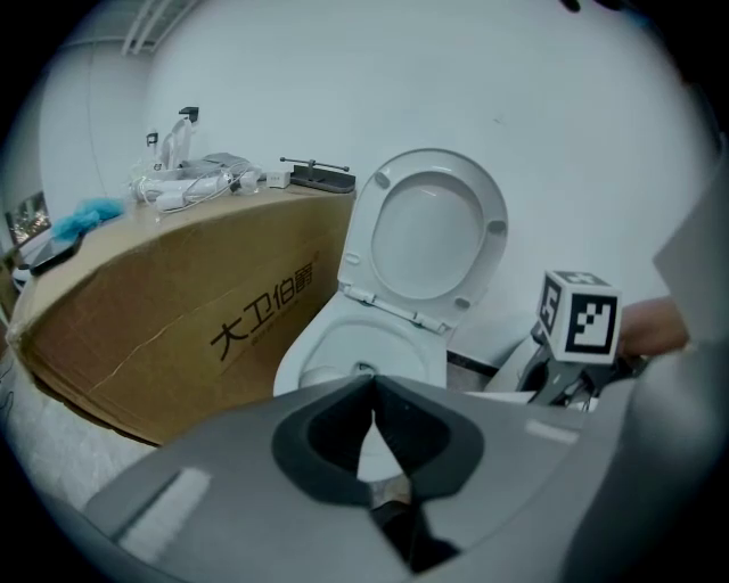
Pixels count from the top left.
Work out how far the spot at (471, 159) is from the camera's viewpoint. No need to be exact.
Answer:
27 cm
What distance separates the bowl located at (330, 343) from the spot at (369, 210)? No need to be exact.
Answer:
36 cm
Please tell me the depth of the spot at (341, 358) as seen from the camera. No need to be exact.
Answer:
49 cm
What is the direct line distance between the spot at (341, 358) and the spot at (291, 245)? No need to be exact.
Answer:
34 cm
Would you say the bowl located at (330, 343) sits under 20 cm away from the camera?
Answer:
No
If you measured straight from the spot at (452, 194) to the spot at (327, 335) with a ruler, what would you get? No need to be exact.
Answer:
45 cm
